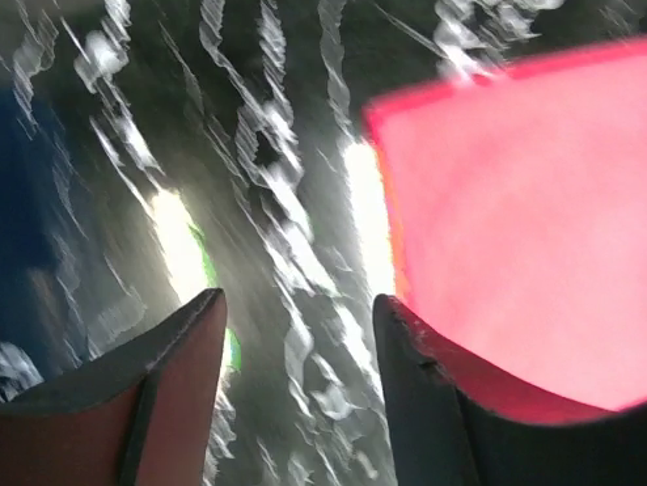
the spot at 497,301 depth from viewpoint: 26.9 centimeters.
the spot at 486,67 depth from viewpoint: 23.2 centimeters.
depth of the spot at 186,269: 24.6 centimeters.
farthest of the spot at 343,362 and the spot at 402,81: The spot at 343,362.
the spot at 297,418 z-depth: 27.8 centimeters.
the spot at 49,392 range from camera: 7.2 centimeters.
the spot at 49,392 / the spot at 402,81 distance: 19.9 centimeters.
